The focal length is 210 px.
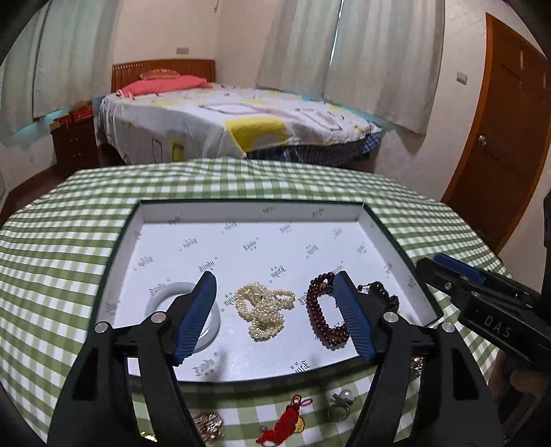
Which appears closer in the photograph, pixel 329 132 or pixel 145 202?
pixel 145 202

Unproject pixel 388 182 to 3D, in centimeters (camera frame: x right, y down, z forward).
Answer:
(33.8, -11.8, 56.1)

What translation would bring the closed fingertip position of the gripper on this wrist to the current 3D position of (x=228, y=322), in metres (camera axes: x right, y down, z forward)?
(-0.041, 0.054, 0.039)

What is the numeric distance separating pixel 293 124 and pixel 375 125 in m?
1.10

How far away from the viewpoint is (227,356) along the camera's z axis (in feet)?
0.47

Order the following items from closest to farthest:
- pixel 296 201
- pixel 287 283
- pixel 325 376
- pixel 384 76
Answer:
pixel 325 376, pixel 287 283, pixel 296 201, pixel 384 76

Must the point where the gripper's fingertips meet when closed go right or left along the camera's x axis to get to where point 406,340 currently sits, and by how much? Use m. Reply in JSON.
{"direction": "right", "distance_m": 0.048}

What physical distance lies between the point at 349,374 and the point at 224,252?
7.17 inches

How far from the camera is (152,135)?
688 millimetres

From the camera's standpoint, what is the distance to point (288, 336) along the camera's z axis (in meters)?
0.17

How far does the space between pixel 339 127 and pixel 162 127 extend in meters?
0.85

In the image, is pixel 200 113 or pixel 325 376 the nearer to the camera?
pixel 325 376

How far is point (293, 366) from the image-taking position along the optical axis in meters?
0.14

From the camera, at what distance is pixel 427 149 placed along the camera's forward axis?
4.091ft

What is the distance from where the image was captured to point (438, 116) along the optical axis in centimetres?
107.0

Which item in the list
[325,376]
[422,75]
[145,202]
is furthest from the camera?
[422,75]

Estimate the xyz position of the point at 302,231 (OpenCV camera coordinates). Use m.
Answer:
(0.036, 0.012, 0.285)

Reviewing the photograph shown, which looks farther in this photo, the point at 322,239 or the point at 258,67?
the point at 258,67

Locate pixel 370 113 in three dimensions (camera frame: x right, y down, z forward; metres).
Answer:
(0.718, -0.815, 1.336)

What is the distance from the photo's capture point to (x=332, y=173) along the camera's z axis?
1.735 ft

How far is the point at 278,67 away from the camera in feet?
5.31

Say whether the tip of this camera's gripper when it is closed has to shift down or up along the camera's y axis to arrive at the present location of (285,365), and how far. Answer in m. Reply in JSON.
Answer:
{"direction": "down", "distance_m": 0.083}

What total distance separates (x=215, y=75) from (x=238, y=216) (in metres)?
2.82

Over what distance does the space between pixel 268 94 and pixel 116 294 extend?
166.3cm

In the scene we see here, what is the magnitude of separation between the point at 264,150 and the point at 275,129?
2.85 inches

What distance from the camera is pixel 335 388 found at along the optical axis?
13.0 cm

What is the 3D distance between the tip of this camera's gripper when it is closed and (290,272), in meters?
0.10
